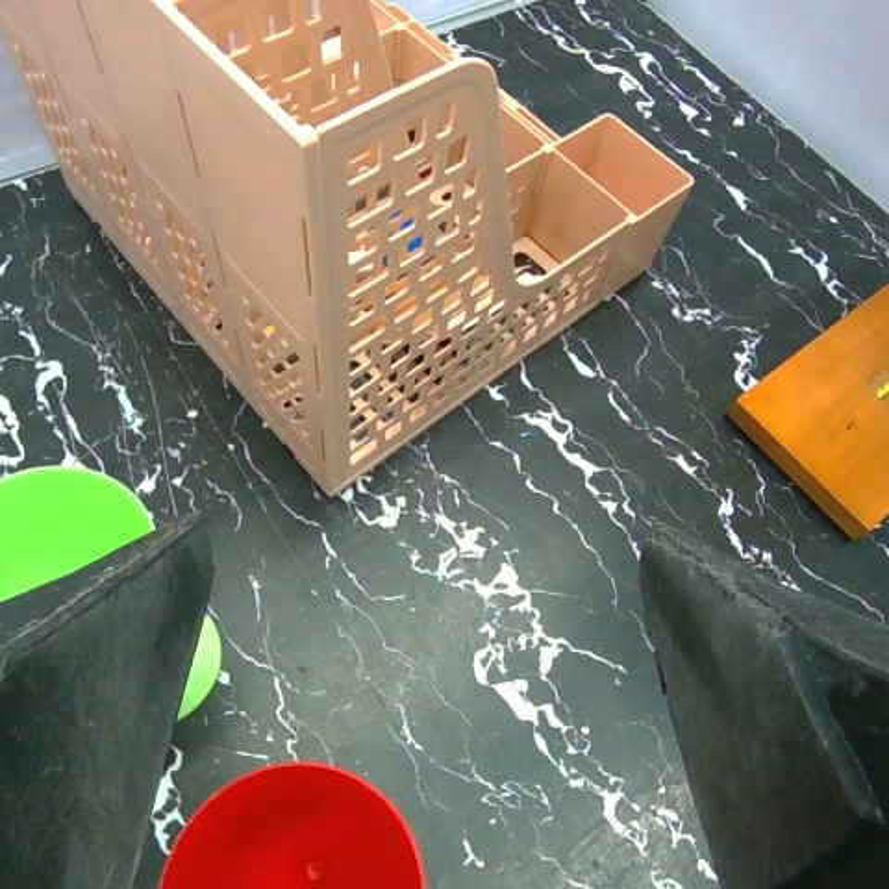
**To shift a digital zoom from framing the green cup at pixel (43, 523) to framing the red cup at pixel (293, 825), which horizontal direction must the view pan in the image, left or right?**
right

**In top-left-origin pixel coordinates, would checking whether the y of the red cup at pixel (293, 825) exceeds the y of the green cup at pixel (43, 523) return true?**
yes

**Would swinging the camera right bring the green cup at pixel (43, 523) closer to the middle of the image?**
no

